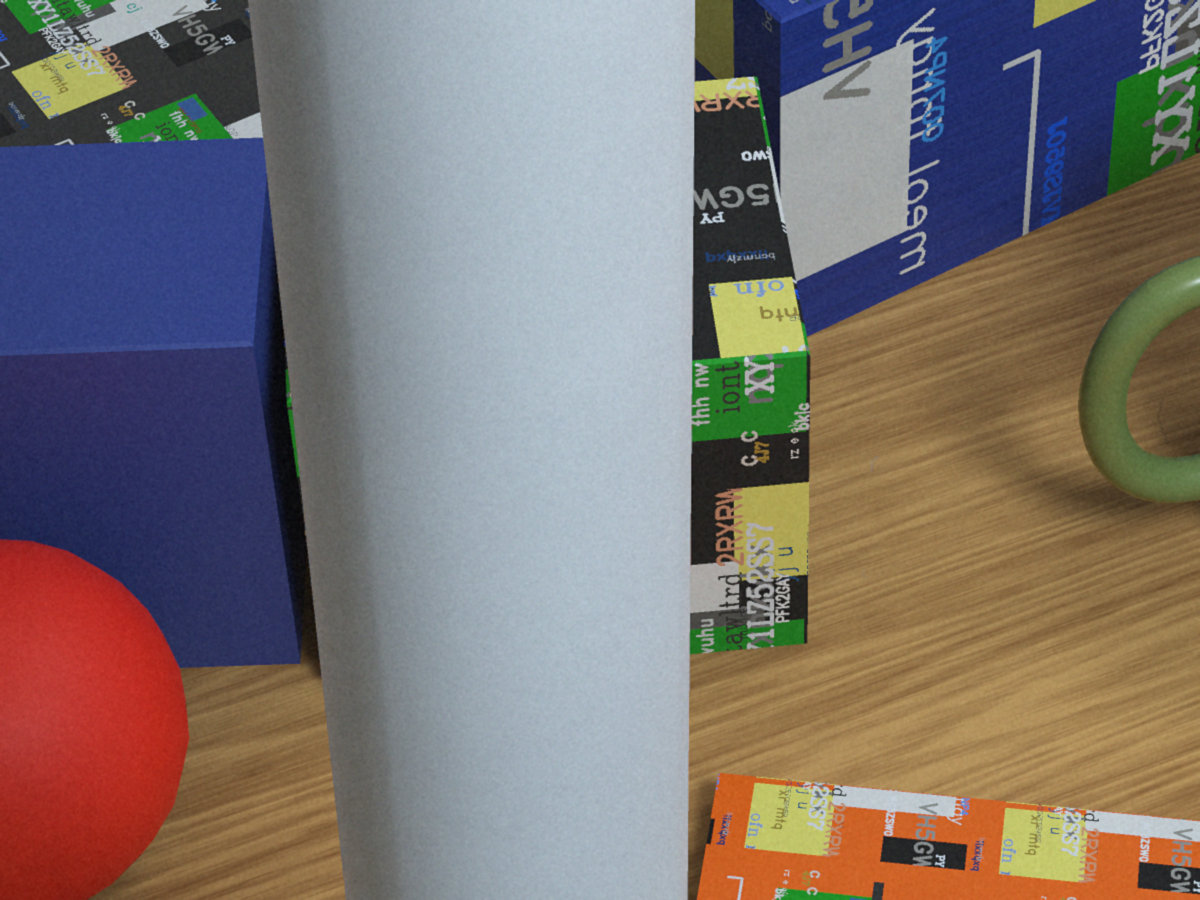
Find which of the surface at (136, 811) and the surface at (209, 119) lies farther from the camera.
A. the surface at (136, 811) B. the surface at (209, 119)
B. the surface at (209, 119)
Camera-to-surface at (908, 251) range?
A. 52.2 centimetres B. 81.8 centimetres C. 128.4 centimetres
B. 81.8 centimetres
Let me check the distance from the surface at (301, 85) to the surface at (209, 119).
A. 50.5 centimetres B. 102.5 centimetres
A. 50.5 centimetres
